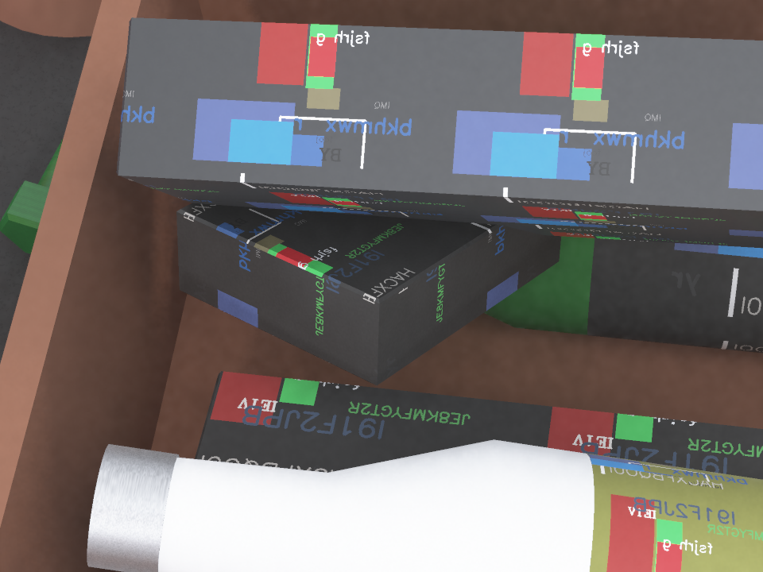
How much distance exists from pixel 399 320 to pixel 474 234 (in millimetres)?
36

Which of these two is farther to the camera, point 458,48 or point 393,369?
point 393,369

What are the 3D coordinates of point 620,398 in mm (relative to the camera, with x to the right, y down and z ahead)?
(76, 36, 575)

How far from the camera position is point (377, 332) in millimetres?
464

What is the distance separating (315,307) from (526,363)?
0.127 m

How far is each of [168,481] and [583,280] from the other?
0.546ft

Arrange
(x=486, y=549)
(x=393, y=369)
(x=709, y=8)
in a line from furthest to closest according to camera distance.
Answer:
(x=709, y=8)
(x=393, y=369)
(x=486, y=549)

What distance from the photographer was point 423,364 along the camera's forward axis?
58.6 cm

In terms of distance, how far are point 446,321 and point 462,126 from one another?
0.261 ft

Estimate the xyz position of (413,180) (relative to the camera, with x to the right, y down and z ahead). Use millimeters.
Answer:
(8, -25, 427)

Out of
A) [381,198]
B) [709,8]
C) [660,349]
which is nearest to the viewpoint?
[381,198]

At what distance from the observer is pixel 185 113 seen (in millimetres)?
439

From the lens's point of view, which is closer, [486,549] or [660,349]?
[486,549]

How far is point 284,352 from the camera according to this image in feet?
1.943

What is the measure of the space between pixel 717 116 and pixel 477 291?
0.105m

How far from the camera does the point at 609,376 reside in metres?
0.579

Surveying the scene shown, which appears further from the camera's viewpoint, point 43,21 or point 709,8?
point 43,21

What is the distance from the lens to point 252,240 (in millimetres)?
483

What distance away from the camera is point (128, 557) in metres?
0.428

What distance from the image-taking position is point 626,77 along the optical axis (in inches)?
16.48

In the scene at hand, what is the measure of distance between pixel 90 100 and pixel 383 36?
10.9 centimetres

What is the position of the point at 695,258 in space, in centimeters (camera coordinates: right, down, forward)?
(9.3, -0.8, 53.5)

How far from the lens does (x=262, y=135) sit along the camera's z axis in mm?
435
